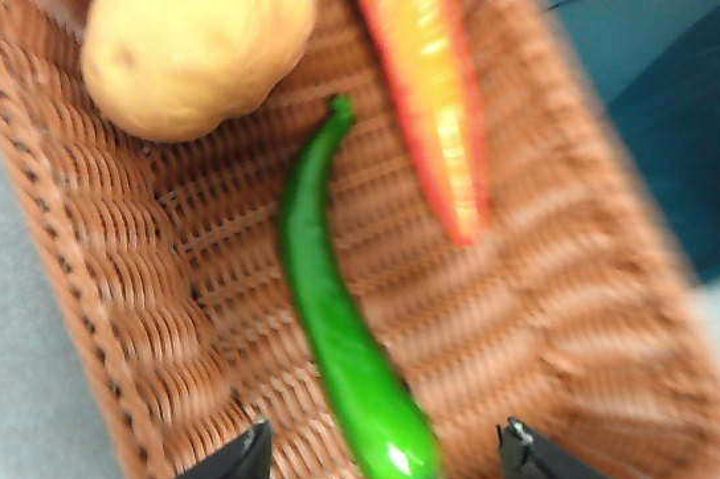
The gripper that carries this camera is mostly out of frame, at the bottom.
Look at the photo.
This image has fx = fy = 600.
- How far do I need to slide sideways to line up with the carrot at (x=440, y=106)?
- 19 mm right
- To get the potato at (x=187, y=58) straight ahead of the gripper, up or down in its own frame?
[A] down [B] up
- [B]
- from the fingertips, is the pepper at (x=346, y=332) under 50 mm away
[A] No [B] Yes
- [A]
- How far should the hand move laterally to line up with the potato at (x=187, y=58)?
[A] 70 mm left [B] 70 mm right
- [A]
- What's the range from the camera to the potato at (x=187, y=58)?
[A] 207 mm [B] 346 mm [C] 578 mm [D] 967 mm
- [A]
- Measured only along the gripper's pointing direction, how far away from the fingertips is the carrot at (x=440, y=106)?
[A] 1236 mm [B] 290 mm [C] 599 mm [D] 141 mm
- [D]
